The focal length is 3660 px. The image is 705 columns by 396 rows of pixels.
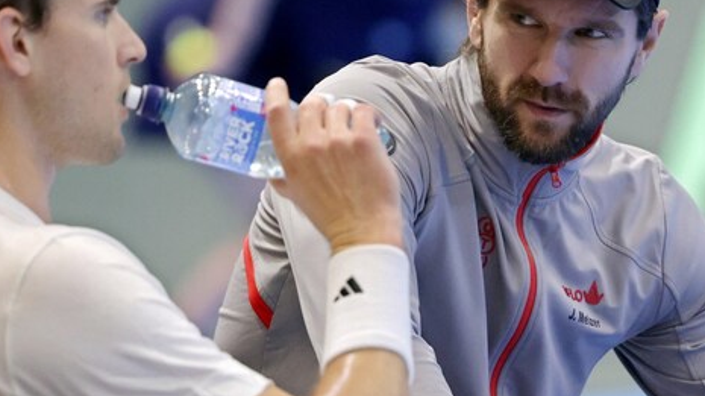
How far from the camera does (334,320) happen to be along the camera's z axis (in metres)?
4.74

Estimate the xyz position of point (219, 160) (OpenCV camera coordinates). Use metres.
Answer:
(-0.21, -0.06, 5.68)

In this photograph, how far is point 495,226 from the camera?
638cm

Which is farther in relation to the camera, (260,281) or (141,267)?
(260,281)

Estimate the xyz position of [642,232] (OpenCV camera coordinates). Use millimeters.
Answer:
(520, 63, 6579)

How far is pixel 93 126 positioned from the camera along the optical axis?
4.96 m

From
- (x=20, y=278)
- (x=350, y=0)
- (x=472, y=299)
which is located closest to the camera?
(x=20, y=278)

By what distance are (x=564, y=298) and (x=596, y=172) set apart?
0.34 metres

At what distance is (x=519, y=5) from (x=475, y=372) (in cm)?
64

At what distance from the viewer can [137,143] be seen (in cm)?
1294

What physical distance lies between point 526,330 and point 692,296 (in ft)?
1.16

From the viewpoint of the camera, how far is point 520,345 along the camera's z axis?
648 centimetres

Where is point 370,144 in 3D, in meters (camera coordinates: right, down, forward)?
(0.02, -0.07, 4.88)

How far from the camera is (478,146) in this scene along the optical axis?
6.41 metres

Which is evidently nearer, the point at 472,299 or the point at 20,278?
the point at 20,278

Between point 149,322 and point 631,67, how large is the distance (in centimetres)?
232

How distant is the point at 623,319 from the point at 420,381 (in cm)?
102

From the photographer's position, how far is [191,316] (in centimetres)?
1300

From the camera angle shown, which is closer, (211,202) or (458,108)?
(458,108)

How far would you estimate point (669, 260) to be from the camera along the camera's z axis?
21.5 feet

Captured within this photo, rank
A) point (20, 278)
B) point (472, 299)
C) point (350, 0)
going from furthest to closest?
1. point (350, 0)
2. point (472, 299)
3. point (20, 278)

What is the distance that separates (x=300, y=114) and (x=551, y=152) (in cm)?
145

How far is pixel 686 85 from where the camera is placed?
1307cm
